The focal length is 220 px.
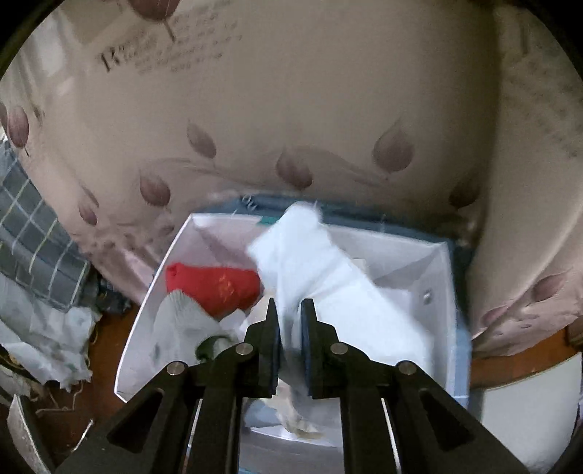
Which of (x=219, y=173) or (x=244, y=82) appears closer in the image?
(x=244, y=82)

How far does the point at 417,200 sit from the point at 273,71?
27.5cm

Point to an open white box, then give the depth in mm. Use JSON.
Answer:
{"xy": [146, 310], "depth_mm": 181}

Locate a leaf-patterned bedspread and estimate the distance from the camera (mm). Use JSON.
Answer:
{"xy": [292, 109], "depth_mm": 230}

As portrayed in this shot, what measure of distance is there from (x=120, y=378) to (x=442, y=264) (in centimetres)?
33.3

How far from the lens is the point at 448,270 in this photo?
0.180m

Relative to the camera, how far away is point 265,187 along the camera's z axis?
36.5 centimetres

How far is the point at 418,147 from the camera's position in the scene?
22.8 centimetres

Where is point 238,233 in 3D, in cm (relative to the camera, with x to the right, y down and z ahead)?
(-6.0, -1.4, 25.4)

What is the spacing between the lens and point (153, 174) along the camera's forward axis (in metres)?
0.336

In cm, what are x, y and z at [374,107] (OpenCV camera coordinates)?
(9.3, -15.4, 20.2)

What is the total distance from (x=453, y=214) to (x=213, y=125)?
1.342 ft

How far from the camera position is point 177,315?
6.80 inches

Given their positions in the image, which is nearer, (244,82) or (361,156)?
(244,82)

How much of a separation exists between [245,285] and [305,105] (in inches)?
8.90

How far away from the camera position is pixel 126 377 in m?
0.141

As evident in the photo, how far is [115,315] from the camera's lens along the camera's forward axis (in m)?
0.787

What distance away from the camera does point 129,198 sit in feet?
1.169

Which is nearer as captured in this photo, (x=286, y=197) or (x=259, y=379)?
(x=259, y=379)

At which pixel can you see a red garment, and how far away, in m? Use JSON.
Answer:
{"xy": [215, 288], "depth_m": 0.229}
